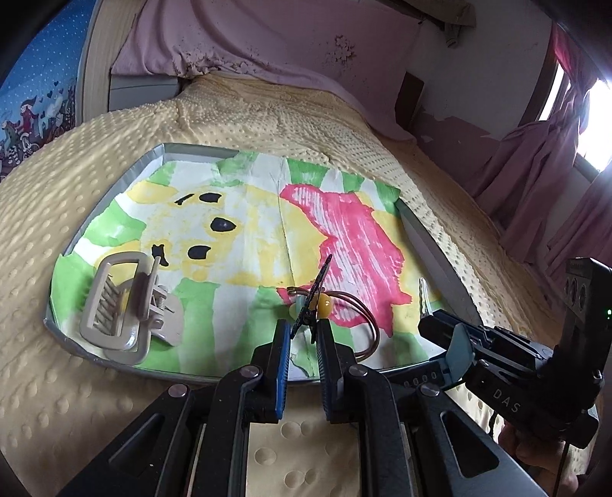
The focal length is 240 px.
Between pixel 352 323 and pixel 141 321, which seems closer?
pixel 141 321

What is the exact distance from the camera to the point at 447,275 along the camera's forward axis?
0.245 m

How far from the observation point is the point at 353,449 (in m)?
0.111

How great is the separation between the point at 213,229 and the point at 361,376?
170 millimetres

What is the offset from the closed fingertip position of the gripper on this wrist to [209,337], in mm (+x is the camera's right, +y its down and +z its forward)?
(-56, 8, 1)

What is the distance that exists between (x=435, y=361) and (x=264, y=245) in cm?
16.1

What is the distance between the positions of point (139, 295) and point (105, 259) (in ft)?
0.133

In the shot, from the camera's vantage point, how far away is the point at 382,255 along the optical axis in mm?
261

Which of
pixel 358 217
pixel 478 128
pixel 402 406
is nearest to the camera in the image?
pixel 402 406

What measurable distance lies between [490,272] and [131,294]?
732mm

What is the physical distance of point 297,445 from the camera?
0.103 metres

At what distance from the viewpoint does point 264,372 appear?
0.258ft

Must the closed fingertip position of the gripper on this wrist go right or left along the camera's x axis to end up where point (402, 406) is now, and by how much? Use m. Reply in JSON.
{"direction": "right", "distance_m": 0.033}

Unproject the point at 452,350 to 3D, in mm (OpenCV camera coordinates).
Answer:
(90, 50, 114)

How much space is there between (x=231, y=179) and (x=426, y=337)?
0.848 feet

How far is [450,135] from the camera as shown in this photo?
1.060m

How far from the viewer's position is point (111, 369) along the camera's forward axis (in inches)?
3.50

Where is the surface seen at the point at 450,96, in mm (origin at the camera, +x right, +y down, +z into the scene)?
(958, -1101, 1000)

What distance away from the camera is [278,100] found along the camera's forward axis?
0.790m

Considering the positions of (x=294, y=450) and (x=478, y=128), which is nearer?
(x=294, y=450)

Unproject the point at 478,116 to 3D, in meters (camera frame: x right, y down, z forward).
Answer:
(0.978, -0.831, 0.825)

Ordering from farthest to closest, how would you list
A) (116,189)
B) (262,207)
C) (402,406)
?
(262,207), (116,189), (402,406)

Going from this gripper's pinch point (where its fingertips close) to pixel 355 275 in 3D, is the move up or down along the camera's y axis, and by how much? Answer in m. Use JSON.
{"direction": "up", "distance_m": 0.026}

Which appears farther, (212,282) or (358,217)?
(358,217)

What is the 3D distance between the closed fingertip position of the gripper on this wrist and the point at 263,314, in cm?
3.4

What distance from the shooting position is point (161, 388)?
0.095 meters

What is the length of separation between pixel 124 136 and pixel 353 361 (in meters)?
0.412
